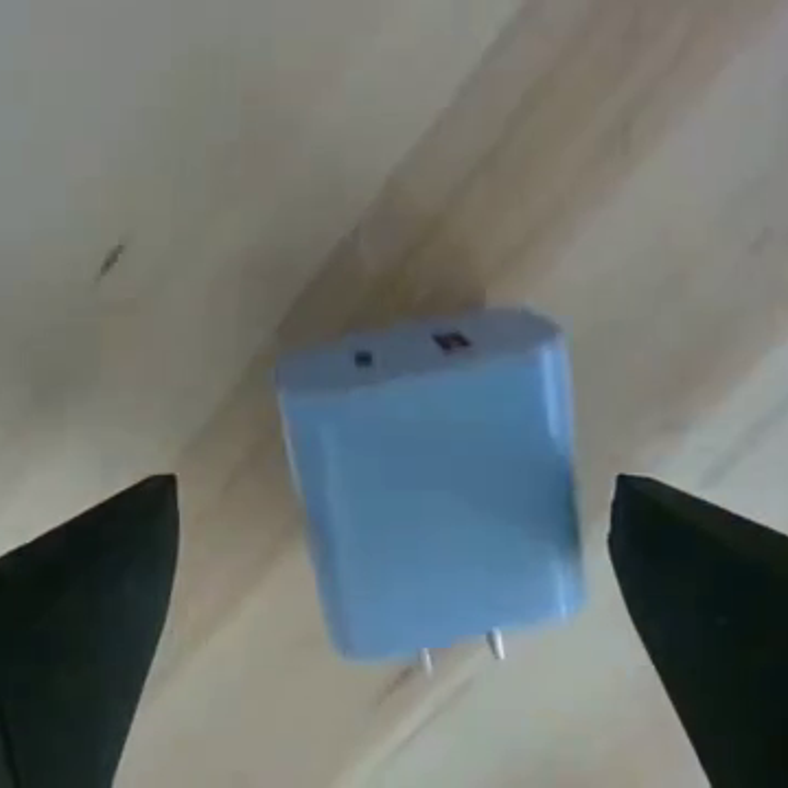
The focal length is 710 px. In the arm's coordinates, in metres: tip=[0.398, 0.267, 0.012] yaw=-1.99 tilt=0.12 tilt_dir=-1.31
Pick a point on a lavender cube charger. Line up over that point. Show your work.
Lavender cube charger: pixel (438, 482)
Where the gripper would land: (412, 517)
Offset right in the picture ≈ 0.003 m
Offset up in the picture ≈ 0.008 m
Picture right, in the arm's axes = (cos(yaw), sin(yaw)) = (cos(-1.99), sin(-1.99)) = (-0.407, -0.913)
Picture up, in the arm's axes = (-sin(yaw), cos(yaw)) = (0.913, -0.407)
Move = offset right × picture right + offset up × picture up = 0.003 × (-0.407, -0.913) + 0.008 × (0.913, -0.407) = (0.006, -0.006) m
Goal = tip + move = (0.398, 0.267) + (0.006, -0.006) = (0.404, 0.261) m
Distance to move = √(0.006² + (-0.006)²) = 0.008 m
Lined up to begin with (within 0.02 m)? 0.008 < 0.02, so yes
